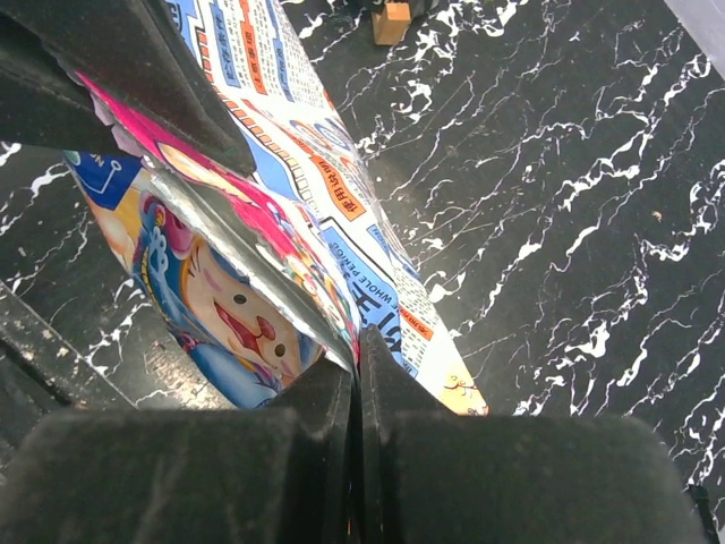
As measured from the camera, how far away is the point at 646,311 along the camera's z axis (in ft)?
1.591

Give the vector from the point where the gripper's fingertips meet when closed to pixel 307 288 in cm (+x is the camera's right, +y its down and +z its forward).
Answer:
(-1.3, -1.7, -3.2)

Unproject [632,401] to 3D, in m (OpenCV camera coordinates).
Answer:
(0.291, 0.135, 0.474)

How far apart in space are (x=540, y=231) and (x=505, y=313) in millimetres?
94

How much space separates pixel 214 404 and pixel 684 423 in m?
0.501

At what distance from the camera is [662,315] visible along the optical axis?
490 millimetres

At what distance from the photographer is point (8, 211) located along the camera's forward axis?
0.348m

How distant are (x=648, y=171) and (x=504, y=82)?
19.8cm

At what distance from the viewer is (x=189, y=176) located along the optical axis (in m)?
0.112

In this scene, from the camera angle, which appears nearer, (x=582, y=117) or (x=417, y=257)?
(x=417, y=257)

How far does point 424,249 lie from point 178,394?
25.4 centimetres

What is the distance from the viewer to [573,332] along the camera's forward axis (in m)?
0.462

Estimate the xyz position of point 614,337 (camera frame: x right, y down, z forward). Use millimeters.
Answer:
(270, 65, 473)

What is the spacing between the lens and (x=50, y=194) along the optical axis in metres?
0.356

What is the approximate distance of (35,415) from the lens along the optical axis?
0.348 m

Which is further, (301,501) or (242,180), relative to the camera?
(242,180)

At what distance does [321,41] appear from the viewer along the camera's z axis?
41.5cm

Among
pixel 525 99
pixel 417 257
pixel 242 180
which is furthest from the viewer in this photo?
pixel 525 99

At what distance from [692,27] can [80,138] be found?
666mm

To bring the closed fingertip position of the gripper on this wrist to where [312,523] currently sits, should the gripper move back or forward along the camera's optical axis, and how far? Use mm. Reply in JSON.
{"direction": "back", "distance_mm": 98}

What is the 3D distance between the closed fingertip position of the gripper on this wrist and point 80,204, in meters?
0.322

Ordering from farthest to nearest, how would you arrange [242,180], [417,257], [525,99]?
[525,99]
[417,257]
[242,180]

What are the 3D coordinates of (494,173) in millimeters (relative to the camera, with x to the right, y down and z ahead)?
(133, -104, 450)

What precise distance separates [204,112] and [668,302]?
1.778ft

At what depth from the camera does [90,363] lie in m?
0.356

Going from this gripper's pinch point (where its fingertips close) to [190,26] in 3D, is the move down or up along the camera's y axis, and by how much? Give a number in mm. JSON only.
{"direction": "up", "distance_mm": 119}

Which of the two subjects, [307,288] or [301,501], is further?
[307,288]
